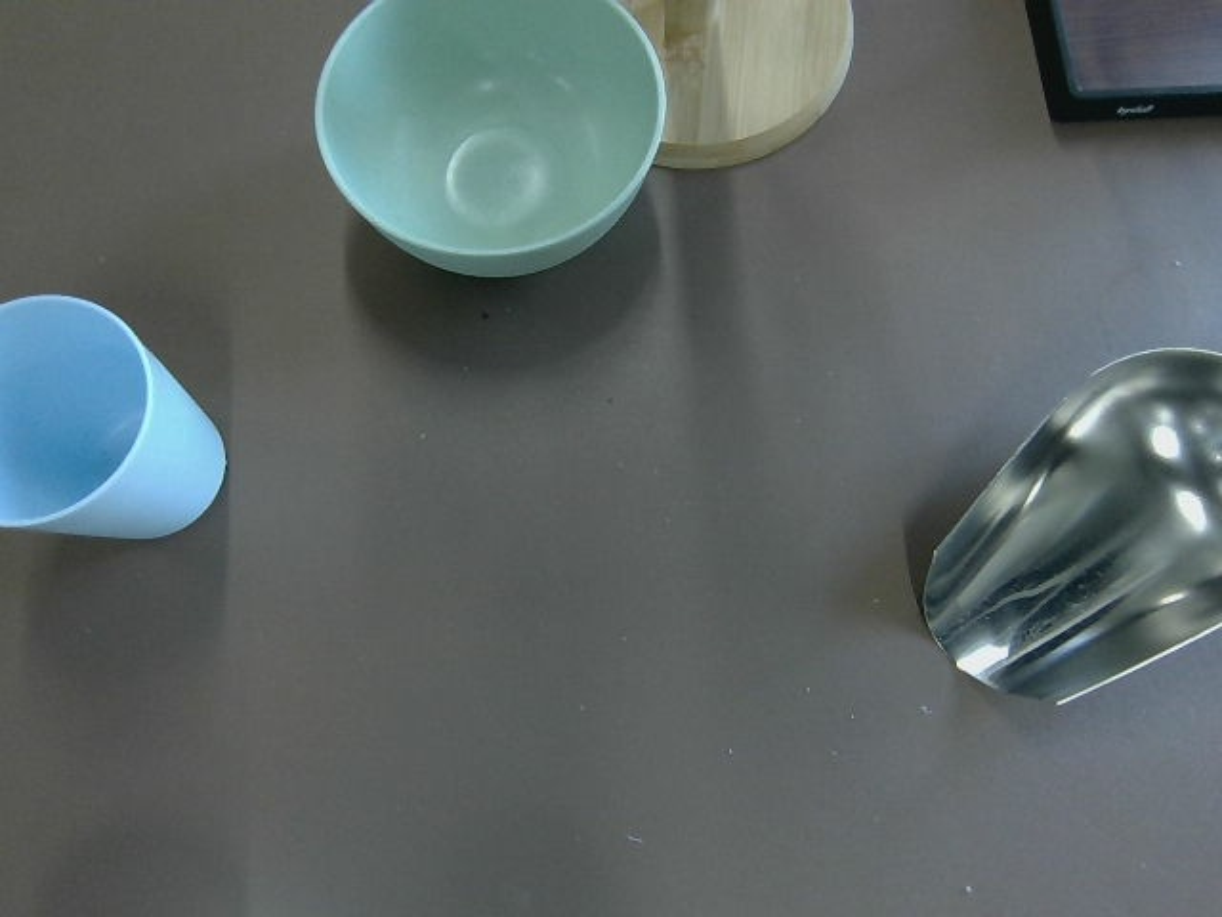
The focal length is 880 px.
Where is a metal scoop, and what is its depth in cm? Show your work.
Position in the image: (1079, 572)
Edge pixels: (1073, 394), (1073, 698)
Span in the image = 698 - 394 = 304 px
True span ≈ 11.0 cm
Distance = focal length × true span / span in the image = 880 × 11.0 / 304 = 31.8 cm
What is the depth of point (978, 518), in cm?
32.7
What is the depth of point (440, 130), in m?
0.38
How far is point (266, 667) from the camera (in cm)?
33.5
